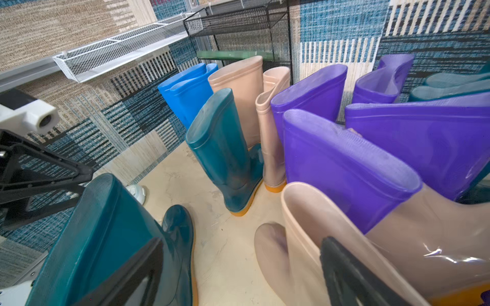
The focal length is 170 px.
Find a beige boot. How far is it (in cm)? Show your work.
Position in the image: (279, 75)
Opposite edges: (268, 190), (273, 68)
Apparent span = √((273 - 268)² + (190 - 68)²) = 122 px
Actual span ≈ 29.0 cm
Distance = focal length × actual span / apparent span = 170 × 29.0 / 122 = 40.4 cm
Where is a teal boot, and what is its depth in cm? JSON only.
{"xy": [232, 166], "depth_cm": 37.0}
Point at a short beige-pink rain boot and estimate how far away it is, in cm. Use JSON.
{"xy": [298, 262], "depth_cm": 16.6}
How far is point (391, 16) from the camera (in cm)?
41.7
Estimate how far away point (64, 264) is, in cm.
15.7
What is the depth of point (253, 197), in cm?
48.3
